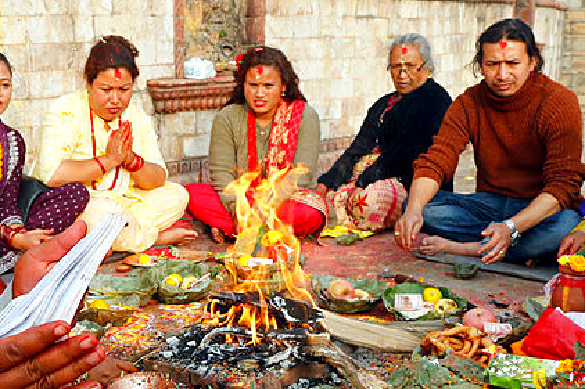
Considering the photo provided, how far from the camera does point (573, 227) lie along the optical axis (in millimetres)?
6417

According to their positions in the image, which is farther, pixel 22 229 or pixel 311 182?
pixel 311 182

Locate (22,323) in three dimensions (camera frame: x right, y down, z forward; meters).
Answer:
(-0.54, 0.26, 1.63)

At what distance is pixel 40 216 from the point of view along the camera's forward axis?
6.48m

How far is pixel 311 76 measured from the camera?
41.3 feet

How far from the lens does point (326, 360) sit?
424 cm

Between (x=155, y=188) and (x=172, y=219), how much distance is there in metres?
0.32

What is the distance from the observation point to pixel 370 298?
17.2 ft

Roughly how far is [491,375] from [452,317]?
955 mm

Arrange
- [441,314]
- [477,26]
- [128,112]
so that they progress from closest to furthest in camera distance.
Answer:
[441,314] → [128,112] → [477,26]

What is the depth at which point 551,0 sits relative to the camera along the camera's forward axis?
21153 millimetres

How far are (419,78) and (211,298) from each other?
4192mm

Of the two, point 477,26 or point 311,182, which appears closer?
point 311,182

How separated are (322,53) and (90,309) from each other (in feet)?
27.5

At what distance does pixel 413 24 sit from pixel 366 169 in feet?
23.8

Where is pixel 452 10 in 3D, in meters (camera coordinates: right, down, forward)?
(2.90, -3.37, 16.44)

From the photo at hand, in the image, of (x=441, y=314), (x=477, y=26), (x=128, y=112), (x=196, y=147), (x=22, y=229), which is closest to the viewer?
(x=441, y=314)

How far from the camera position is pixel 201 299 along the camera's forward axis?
18.1 feet

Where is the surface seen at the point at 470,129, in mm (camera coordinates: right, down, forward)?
(1377, -496, 6925)

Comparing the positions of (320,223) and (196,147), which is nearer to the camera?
(320,223)

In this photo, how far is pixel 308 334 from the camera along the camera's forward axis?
14.5ft

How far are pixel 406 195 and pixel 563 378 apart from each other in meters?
4.11

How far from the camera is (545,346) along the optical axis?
428 centimetres
